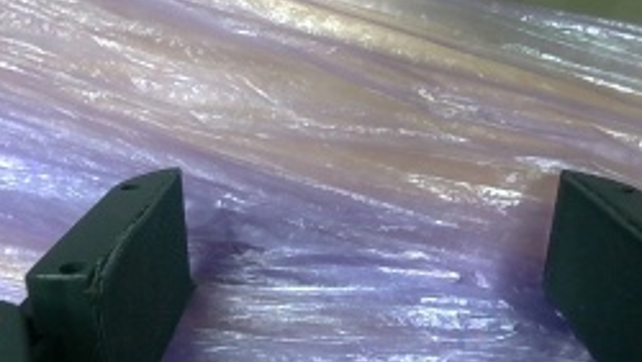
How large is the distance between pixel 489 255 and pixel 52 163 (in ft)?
0.31

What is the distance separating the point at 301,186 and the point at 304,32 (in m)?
0.04

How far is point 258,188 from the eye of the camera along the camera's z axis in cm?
11.8

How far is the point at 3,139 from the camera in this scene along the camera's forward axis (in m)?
0.12

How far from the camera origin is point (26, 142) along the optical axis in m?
0.12

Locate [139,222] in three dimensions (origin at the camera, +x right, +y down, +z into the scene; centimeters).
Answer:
(-2.7, 0.6, 8.3)

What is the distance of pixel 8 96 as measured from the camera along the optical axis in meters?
0.13

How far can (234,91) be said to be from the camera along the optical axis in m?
0.13

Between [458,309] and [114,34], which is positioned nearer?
[458,309]

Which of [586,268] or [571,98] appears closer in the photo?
[586,268]

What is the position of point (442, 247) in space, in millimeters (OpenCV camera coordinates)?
(25, 14, 114)

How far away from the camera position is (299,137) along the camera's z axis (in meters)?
0.12

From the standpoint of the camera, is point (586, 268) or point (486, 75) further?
point (486, 75)

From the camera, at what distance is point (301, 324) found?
0.11 m

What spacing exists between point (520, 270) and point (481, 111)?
0.04m

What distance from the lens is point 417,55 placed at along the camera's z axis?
125 mm

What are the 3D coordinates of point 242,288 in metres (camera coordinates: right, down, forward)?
(-0.016, 0.023, 0.117)

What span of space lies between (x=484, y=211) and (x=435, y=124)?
0.02m

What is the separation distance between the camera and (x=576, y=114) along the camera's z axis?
11.9 cm

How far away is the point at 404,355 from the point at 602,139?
0.06m
